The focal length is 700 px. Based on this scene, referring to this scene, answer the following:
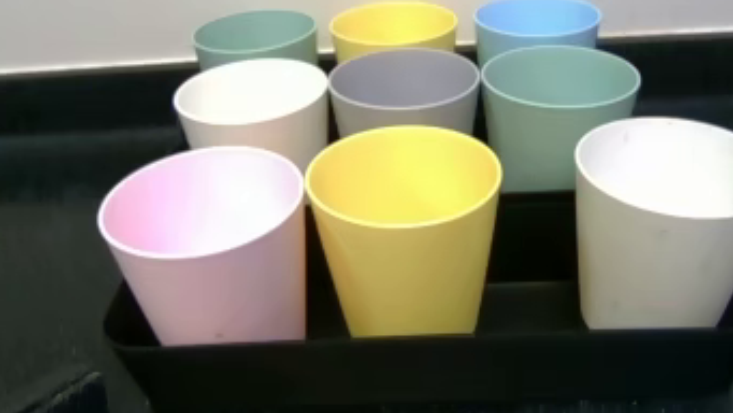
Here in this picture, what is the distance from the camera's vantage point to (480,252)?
0.272 metres

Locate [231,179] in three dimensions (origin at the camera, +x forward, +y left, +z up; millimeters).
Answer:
(293, 56, 11)

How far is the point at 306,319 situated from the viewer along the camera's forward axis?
0.321 meters

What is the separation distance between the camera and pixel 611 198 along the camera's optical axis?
247 millimetres

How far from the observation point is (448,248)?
255mm

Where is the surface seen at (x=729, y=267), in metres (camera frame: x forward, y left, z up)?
(0.253, -0.136, -0.023)

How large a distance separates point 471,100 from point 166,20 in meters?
0.265

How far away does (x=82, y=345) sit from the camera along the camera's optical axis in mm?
340

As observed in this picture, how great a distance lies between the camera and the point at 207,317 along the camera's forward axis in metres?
0.260

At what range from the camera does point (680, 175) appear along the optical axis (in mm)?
288

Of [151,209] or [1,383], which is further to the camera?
[1,383]

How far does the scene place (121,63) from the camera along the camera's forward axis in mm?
517

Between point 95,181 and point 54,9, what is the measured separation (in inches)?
5.02

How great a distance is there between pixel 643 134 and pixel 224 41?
269mm

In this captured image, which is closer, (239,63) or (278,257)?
(278,257)

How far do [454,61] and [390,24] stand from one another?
0.080 m

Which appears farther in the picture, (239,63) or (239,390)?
(239,63)
